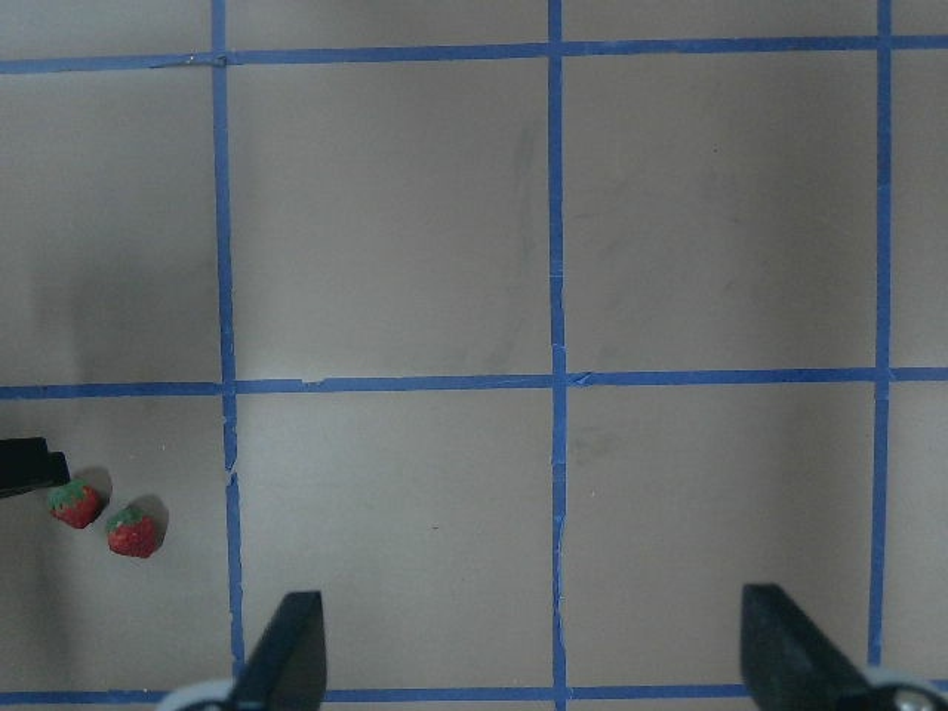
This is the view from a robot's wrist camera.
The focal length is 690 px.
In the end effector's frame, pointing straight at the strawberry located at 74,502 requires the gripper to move down.
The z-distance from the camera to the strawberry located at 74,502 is 0.484 metres.
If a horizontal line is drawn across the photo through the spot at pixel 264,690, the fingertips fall above it.
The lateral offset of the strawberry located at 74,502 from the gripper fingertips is 0.299 metres to the left.
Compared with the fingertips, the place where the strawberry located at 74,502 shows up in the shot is higher.
